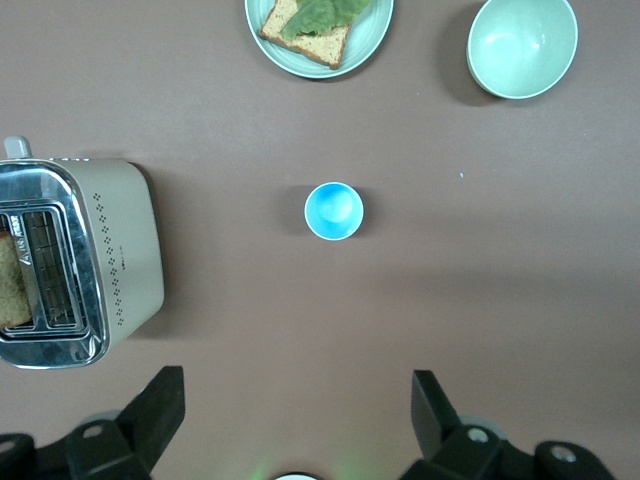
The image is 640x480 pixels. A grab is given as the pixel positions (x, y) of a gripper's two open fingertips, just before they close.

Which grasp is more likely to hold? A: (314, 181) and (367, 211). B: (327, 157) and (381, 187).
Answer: A

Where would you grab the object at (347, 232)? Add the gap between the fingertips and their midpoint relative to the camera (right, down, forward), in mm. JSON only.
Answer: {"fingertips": [[340, 241], [355, 185]], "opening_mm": 86, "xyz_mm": [37, -45, 575]}

